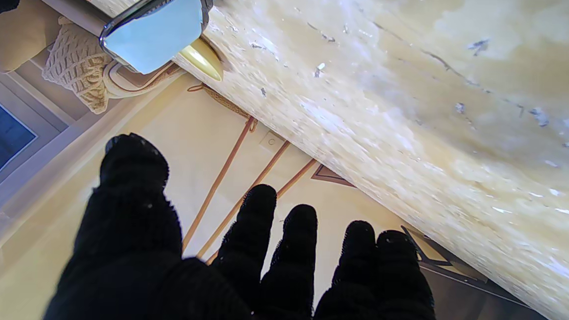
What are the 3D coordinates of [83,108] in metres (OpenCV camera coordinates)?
(-0.471, -0.119, 0.607)

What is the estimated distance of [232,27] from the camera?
22.8 centimetres

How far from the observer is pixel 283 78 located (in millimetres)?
261

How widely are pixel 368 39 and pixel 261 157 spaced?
1.581ft

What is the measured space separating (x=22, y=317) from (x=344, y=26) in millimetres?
736

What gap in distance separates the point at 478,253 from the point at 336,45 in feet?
1.197

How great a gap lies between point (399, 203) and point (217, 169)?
37.9 centimetres

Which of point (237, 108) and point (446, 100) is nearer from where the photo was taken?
point (446, 100)

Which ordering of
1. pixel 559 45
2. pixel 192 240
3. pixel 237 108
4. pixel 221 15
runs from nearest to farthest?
1. pixel 559 45
2. pixel 221 15
3. pixel 192 240
4. pixel 237 108

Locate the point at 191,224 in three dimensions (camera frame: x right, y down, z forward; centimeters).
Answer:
(-20.1, 13.8, 57.0)

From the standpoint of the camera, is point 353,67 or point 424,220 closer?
point 353,67

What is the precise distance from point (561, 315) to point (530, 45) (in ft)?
1.569

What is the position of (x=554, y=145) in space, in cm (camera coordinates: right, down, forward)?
(11.5, -0.6, 11.9)

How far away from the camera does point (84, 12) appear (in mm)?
681

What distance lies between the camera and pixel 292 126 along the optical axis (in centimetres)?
41.8

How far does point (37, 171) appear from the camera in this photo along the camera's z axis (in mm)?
552

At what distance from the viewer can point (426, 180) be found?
0.842 feet

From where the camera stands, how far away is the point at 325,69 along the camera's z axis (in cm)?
18.9

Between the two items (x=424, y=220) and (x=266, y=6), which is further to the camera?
(x=424, y=220)

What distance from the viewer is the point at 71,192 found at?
553mm

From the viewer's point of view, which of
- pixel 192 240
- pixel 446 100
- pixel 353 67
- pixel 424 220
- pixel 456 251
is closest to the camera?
pixel 446 100

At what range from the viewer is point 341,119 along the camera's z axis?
25.8cm
